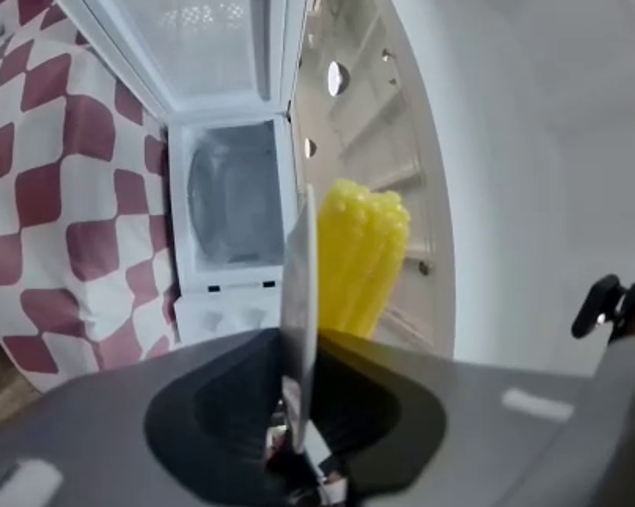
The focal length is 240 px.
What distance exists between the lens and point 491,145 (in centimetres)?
155.1

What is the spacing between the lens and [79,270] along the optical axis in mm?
176

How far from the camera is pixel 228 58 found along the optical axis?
0.743 ft

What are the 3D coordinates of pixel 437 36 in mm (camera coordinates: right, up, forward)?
(1087, 1724, 1401)

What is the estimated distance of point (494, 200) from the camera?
5.192 feet

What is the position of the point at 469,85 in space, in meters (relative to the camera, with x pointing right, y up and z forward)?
(1.279, 1.276, 1.483)

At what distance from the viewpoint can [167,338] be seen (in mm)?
360

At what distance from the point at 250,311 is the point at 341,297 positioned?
12.63 inches

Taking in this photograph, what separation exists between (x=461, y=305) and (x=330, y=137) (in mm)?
5035

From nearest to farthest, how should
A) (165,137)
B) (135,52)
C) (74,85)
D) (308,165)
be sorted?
(74,85) → (135,52) → (165,137) → (308,165)

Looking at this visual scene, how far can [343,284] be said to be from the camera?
11.8 cm

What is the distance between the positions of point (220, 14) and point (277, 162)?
26.8 cm

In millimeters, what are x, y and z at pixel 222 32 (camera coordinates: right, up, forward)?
(-100, 246, 180)

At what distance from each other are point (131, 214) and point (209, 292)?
0.201 metres

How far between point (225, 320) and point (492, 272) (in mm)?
1914

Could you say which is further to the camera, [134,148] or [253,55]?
[134,148]

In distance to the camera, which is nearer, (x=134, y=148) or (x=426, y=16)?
(x=134, y=148)

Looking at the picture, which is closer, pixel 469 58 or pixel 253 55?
pixel 253 55

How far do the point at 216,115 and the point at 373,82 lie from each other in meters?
4.466

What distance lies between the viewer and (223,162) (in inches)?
16.04

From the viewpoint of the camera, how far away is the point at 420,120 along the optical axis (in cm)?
155.1

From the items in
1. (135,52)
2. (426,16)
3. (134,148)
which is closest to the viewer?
(135,52)

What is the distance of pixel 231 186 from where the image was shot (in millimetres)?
416
